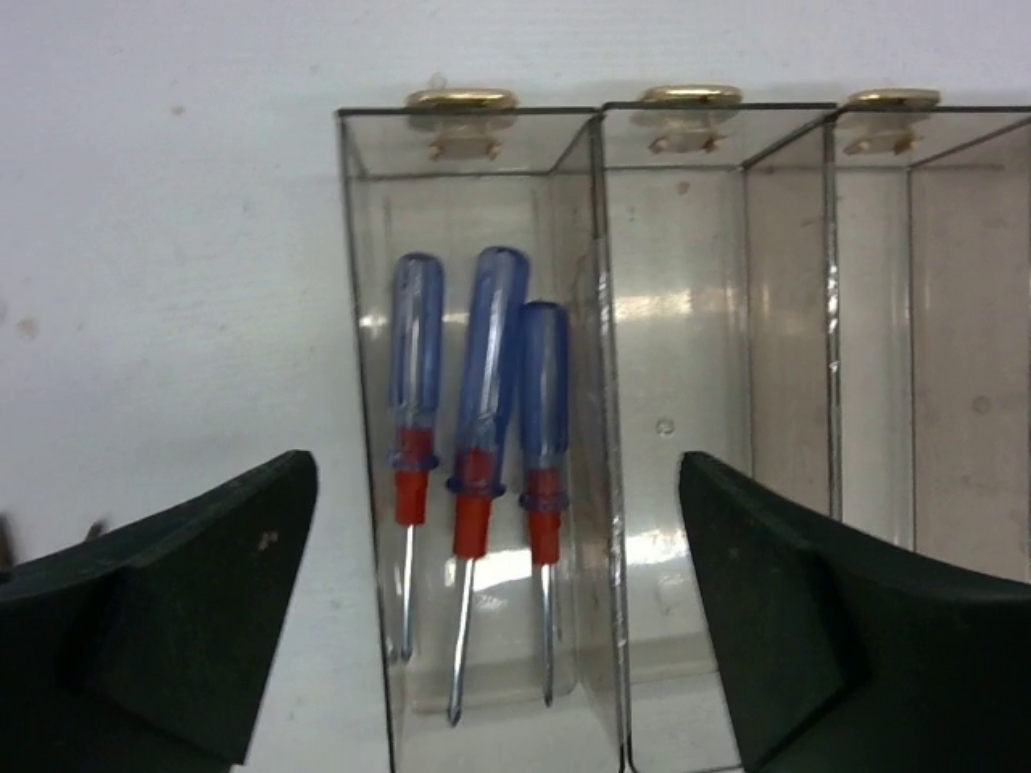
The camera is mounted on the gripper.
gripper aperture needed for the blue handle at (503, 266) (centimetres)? ~1.9 centimeters
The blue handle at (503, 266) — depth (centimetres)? ~22.9 centimeters
